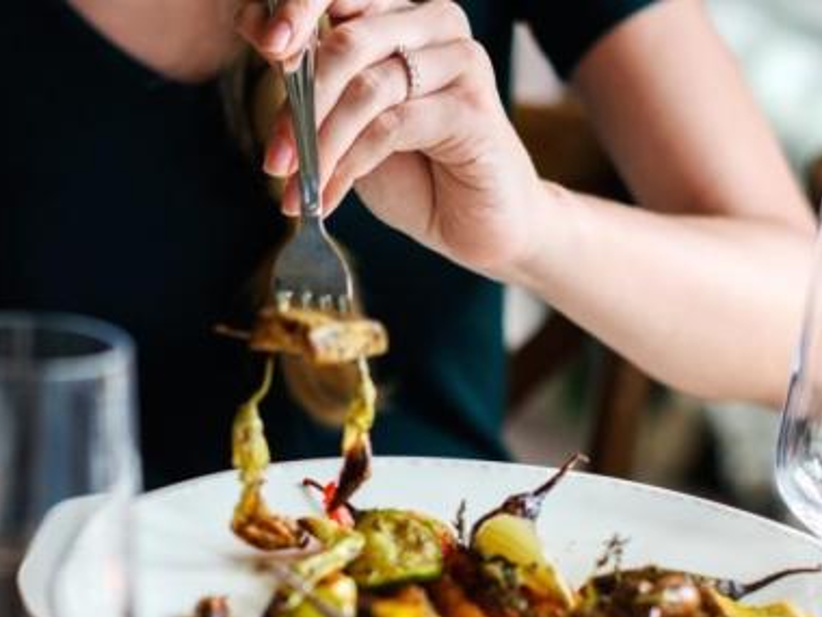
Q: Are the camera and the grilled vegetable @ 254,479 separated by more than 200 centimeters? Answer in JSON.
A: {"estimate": false}
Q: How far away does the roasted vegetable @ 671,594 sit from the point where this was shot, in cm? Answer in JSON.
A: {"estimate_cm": 104.4}
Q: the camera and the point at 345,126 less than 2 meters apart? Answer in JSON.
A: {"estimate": true}
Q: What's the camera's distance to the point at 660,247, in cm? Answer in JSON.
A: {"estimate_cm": 141.3}
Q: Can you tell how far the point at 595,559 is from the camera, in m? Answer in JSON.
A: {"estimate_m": 1.129}
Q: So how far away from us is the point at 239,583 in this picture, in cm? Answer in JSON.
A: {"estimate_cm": 108.2}
